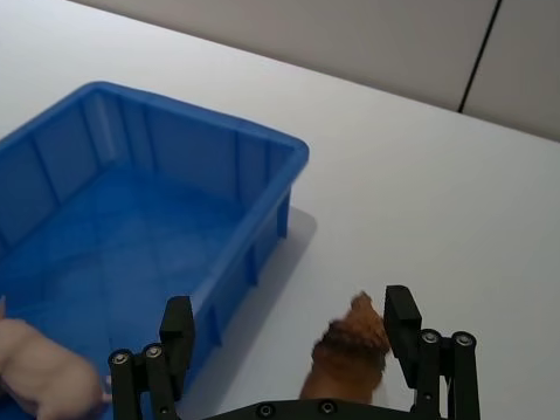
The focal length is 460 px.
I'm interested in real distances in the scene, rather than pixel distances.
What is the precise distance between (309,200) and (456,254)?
0.378 feet

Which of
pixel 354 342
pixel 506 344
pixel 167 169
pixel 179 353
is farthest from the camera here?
pixel 167 169

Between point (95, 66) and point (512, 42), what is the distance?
424mm

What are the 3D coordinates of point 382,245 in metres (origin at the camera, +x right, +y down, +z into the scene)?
(0.074, 0.025, 0.335)

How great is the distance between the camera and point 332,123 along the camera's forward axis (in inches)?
17.35

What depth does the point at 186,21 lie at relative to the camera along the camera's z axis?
55.9 centimetres

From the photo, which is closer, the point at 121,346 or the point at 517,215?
the point at 121,346

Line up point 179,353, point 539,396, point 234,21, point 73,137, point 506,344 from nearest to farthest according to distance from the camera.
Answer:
point 179,353, point 539,396, point 506,344, point 73,137, point 234,21

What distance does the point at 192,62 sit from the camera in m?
0.510

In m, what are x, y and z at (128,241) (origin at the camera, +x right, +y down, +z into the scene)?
(-0.106, 0.022, 0.320)

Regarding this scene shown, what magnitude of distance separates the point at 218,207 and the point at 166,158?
0.180 ft

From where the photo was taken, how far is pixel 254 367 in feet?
0.866

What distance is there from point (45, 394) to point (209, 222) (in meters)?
0.157

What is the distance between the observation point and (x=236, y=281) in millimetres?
268

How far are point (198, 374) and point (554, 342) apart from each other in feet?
0.707

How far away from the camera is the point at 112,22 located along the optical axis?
0.567 m

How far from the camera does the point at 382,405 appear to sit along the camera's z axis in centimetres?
25.5

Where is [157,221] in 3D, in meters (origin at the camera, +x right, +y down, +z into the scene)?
(-0.089, 0.008, 0.334)

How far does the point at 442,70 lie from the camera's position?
0.454 m

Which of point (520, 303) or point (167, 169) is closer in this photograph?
point (520, 303)

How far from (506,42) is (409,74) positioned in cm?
9.5

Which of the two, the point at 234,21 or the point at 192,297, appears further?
the point at 234,21

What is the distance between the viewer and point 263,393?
25.4 centimetres
